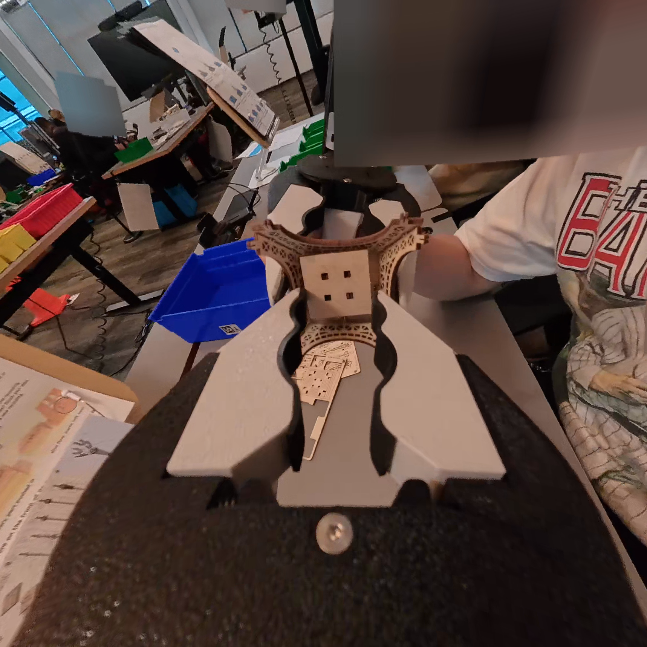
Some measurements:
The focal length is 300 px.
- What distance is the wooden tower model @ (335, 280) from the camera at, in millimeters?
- 140 mm
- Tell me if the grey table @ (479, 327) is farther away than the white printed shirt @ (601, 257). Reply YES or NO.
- YES
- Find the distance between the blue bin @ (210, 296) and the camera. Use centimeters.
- 77.0 cm
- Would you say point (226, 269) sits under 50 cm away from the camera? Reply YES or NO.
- NO
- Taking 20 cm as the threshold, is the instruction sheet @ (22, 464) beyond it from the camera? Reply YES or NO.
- YES
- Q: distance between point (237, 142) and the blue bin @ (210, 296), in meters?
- 4.455 m
